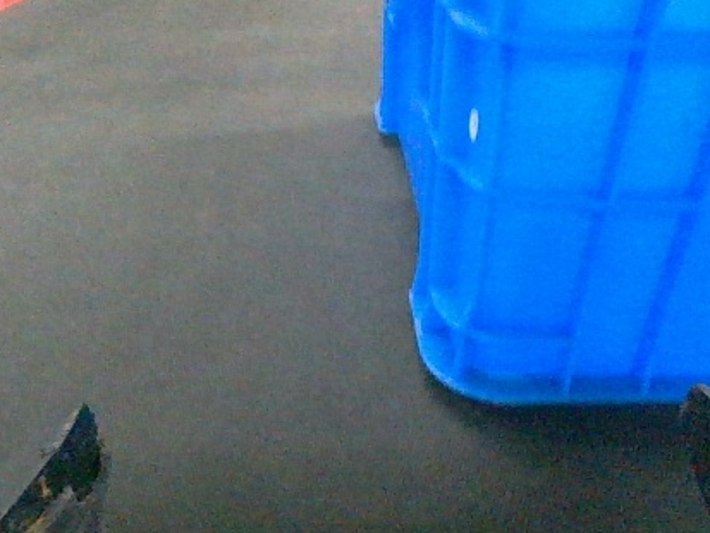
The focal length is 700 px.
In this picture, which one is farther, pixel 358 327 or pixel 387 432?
pixel 358 327

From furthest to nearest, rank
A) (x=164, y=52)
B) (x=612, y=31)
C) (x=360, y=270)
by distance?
(x=164, y=52) → (x=360, y=270) → (x=612, y=31)

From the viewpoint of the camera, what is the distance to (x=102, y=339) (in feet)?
0.99

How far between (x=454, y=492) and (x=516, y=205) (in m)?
0.10

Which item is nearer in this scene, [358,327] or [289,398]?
[289,398]

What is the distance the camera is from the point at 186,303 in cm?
32.6

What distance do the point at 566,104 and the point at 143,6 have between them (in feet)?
2.73

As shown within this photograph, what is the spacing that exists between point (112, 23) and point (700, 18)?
780 mm

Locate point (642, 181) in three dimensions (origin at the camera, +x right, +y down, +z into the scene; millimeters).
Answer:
(88, -26, 217)

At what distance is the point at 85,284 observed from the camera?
338mm

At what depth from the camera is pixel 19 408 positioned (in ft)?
0.88

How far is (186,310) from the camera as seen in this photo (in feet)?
1.05

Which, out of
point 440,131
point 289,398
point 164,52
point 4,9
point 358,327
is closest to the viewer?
point 440,131

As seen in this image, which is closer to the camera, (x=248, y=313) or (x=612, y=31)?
(x=612, y=31)

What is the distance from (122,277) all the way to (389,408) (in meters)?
0.16

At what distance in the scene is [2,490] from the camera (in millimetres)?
78

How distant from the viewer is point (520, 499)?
0.24 m

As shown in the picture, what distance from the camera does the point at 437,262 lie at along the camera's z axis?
27.1 centimetres

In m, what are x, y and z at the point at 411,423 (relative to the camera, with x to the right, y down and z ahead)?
(0.021, 0.060, 0.265)

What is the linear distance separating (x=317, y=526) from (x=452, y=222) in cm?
11.6

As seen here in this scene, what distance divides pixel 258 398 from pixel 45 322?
0.373 feet

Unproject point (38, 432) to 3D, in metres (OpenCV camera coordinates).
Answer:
(-0.120, 0.063, 0.258)

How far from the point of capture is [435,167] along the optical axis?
0.25 metres
